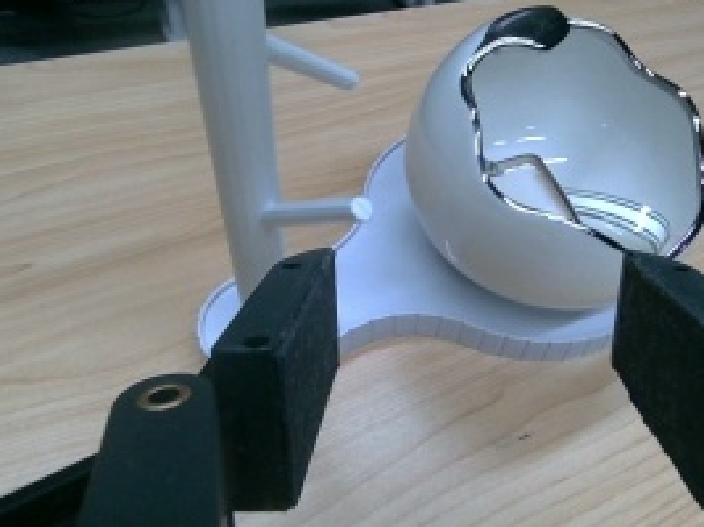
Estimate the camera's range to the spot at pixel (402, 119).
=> 37 centimeters or so.
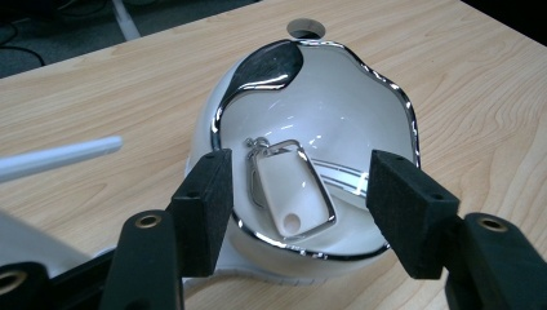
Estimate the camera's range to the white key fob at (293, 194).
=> 18 centimeters or so.
